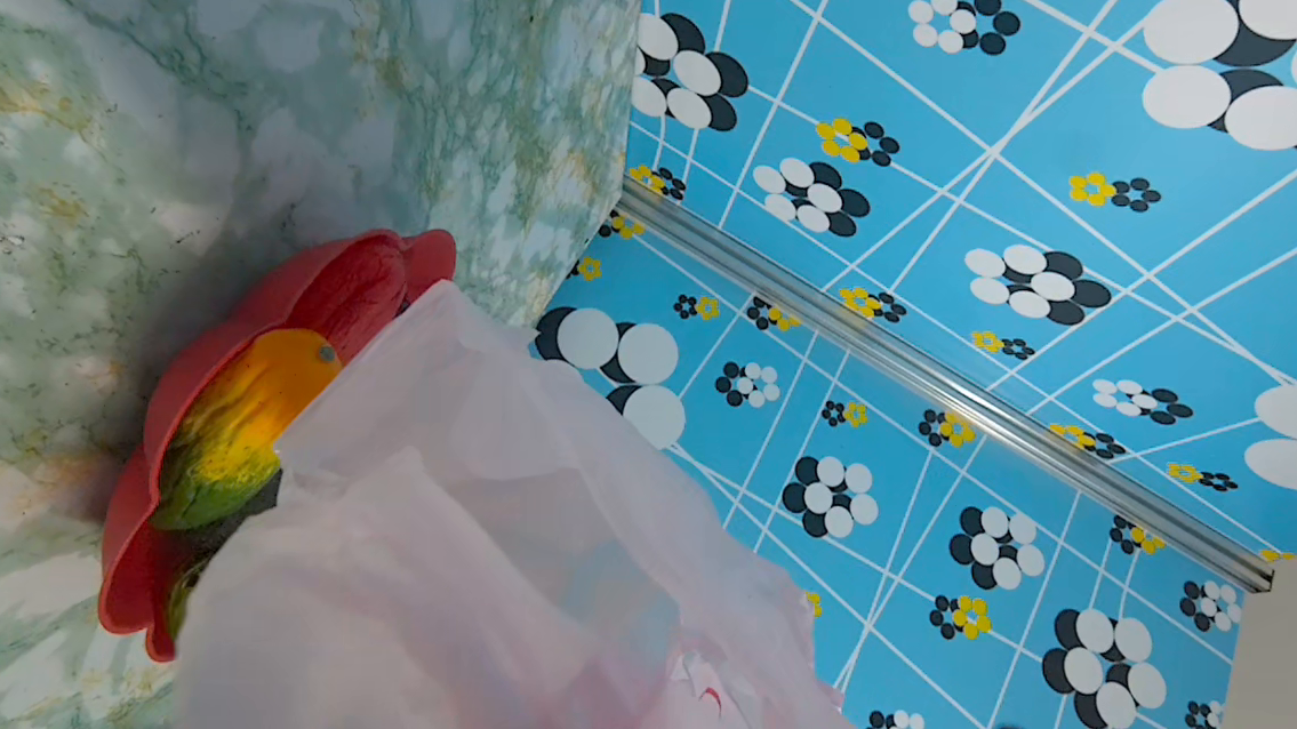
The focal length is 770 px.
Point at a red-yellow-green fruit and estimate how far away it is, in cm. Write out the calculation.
Pixel: (222, 459)
Edge pixels: (177, 529), (301, 329)
Size in the image = √((301 − 177)² + (529 − 329)²) = 235 px
Real size ≈ 11.0 cm
Depth = focal length × real size / size in the image = 770 × 11.0 / 235 = 36.0 cm
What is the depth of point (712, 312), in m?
1.06
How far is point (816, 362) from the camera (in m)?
1.05
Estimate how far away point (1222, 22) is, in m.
0.52
